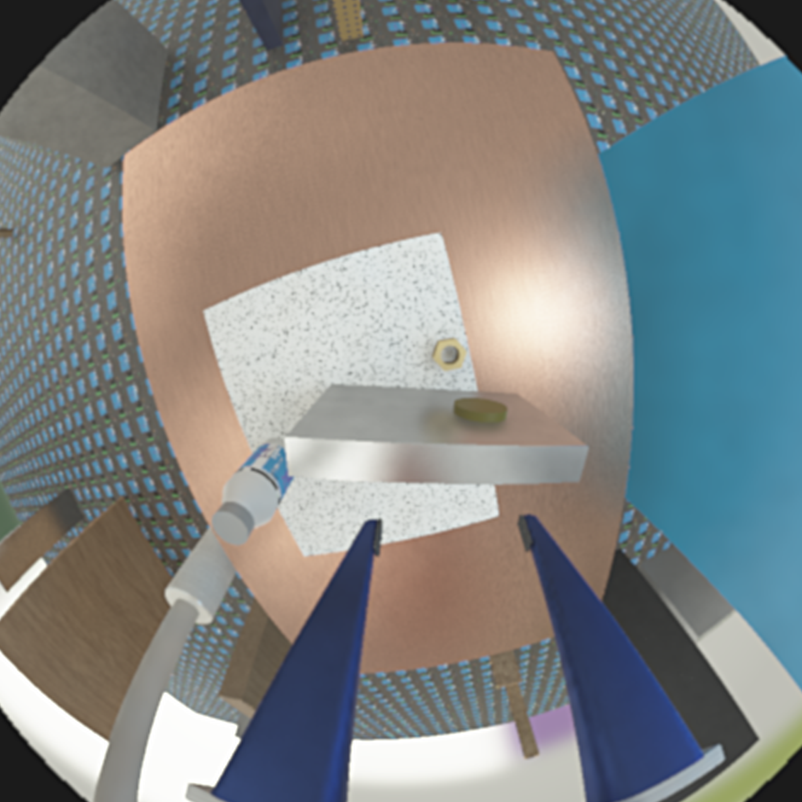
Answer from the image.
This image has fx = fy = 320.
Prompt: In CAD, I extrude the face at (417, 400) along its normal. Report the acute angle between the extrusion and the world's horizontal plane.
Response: 0 deg

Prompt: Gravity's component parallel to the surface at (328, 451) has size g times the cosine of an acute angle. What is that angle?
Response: 90 deg

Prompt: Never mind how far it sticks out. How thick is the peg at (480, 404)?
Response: 38 mm

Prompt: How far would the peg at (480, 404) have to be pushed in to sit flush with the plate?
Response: 6 mm

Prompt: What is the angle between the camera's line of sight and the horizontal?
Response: 74 deg

